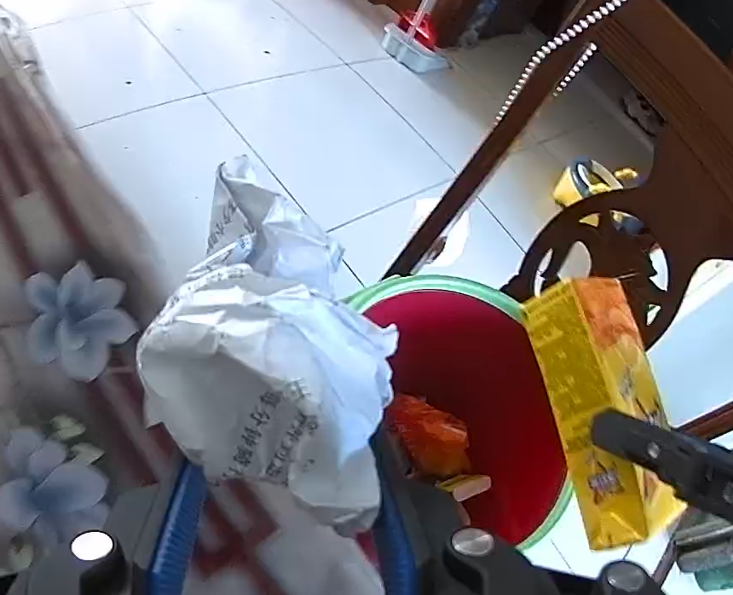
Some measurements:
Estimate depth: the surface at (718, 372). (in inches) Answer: 49.7
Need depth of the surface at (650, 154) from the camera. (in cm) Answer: 252.9
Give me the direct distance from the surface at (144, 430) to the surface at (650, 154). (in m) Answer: 2.987
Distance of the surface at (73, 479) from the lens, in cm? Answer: 19.4
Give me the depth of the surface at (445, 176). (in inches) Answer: 64.7
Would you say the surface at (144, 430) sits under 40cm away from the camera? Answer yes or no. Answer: Yes.
